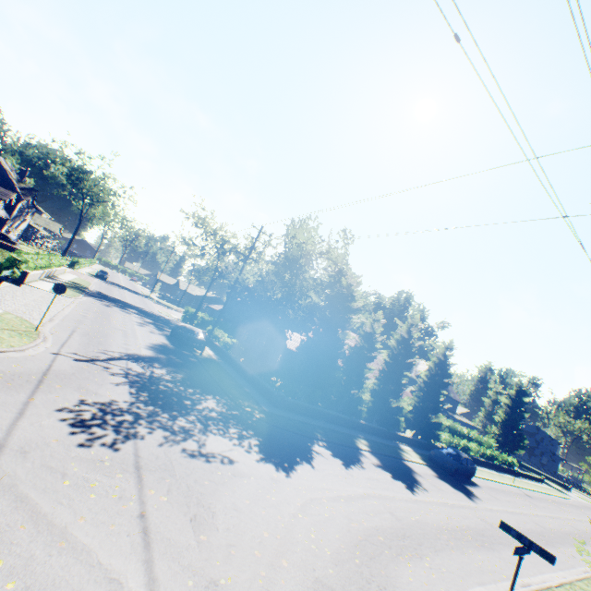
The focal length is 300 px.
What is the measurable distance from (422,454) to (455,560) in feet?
53.3

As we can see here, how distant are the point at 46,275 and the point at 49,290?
7426 mm

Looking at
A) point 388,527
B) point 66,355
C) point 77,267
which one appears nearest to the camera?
point 388,527

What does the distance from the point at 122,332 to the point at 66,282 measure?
55.4 feet

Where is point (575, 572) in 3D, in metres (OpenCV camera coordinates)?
(12.84, 12.67, 13.54)

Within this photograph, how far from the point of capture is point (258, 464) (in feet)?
33.1

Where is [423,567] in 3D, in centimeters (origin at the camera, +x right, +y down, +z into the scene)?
(362, 771, 838)

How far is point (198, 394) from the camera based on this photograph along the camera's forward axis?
47.5 feet

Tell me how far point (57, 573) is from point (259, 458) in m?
7.00

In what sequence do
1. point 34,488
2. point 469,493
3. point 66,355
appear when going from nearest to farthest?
point 34,488, point 66,355, point 469,493

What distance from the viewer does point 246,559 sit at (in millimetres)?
5879

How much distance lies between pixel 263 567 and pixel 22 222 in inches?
2571

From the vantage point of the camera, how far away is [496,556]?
11352 millimetres

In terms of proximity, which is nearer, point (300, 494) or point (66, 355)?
point (300, 494)

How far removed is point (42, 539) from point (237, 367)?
65.9 ft

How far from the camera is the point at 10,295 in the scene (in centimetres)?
1709

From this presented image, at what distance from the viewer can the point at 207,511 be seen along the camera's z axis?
675 cm

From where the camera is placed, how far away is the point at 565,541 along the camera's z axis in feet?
58.7

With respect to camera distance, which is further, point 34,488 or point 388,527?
point 388,527

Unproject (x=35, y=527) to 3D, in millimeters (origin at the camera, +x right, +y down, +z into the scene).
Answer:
(-4093, 3656, 4652)

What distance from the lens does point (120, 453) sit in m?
7.39

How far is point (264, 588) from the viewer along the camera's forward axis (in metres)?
5.40

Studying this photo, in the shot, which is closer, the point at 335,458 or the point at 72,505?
the point at 72,505
